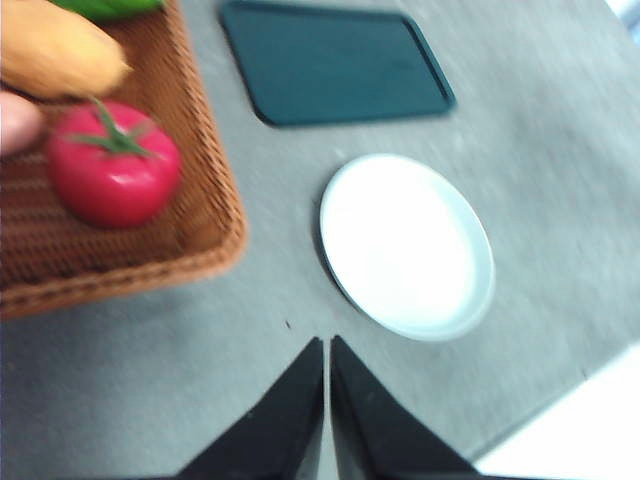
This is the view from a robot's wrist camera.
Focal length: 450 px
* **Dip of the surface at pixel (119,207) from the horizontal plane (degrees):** 80
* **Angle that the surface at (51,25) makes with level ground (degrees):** 5
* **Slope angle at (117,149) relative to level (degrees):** 4
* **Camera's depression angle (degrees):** 56
